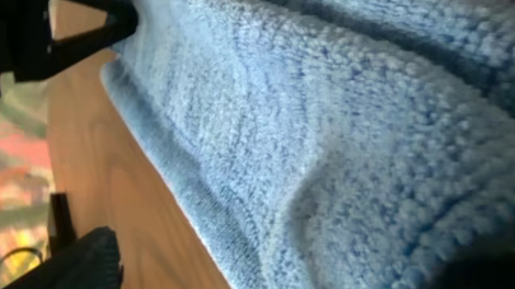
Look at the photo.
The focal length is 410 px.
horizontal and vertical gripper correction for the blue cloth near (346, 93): right 1.9 cm, up 3.4 cm
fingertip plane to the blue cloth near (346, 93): 1.6 cm
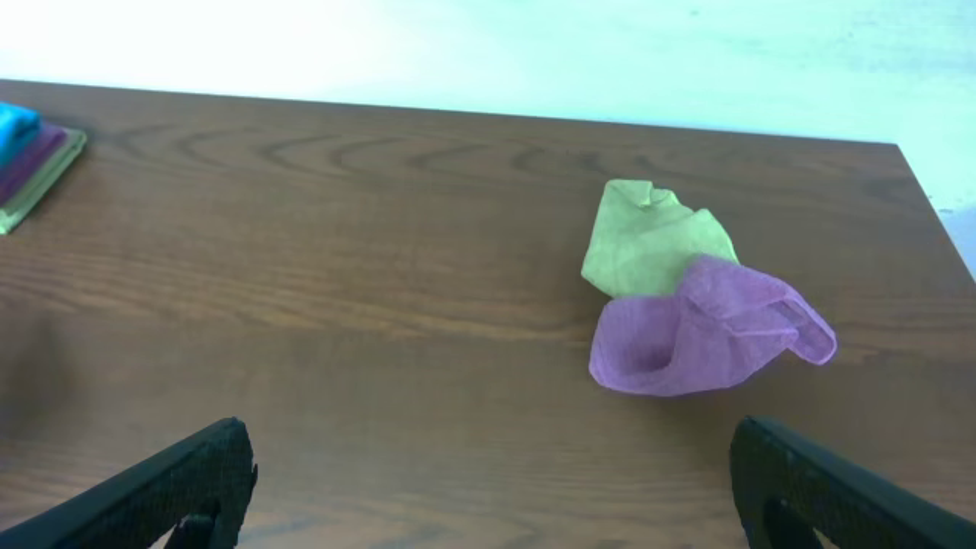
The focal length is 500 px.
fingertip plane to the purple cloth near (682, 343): 33.7 cm
